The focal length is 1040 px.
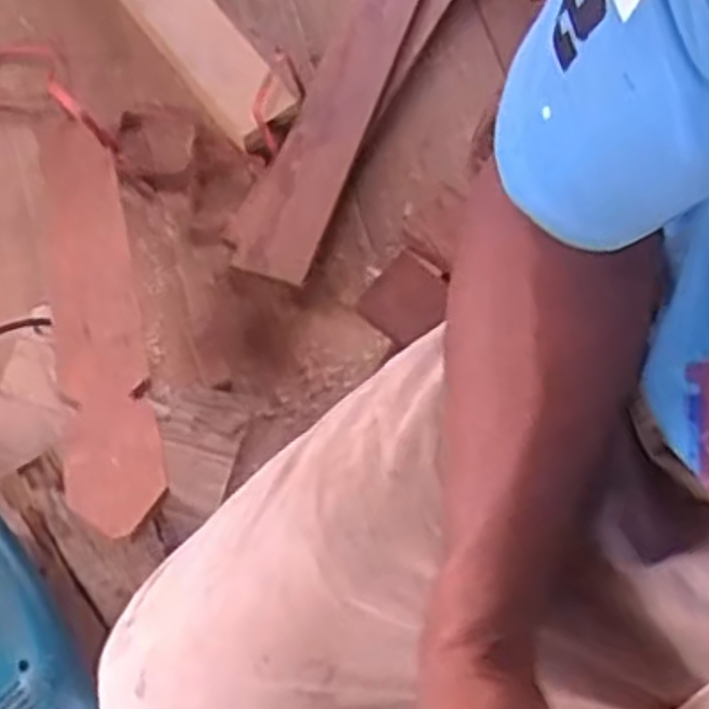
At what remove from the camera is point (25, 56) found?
37.63 inches

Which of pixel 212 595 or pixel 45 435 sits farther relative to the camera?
pixel 45 435

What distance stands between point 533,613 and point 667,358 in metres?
0.130

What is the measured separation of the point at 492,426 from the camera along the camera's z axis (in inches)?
17.68

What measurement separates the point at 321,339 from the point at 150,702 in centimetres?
40.5

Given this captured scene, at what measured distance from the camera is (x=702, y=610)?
1.459ft

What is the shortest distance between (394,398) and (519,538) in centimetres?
12.0

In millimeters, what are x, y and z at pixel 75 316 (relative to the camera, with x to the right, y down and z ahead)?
(-208, -29, 767)

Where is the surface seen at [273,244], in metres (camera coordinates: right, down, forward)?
(-0.067, -0.090, 0.857)

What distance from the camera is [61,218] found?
833mm

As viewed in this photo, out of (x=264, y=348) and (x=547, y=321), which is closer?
(x=547, y=321)

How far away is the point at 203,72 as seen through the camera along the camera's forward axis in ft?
3.049

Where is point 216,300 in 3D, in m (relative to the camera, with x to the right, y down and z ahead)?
(-0.116, -0.045, 0.867)

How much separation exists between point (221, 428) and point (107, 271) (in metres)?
0.154

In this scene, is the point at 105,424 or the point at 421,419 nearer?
the point at 421,419

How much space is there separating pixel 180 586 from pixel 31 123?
565mm

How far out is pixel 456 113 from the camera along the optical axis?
0.927 meters

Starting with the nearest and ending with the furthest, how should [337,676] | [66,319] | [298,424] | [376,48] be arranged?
[337,676] < [66,319] < [298,424] < [376,48]

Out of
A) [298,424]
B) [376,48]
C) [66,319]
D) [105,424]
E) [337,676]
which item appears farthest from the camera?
[376,48]

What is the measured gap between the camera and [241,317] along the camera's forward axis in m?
0.872

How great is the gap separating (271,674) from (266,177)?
50.5 cm

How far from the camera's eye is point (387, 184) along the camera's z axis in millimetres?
910

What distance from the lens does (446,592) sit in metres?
0.432
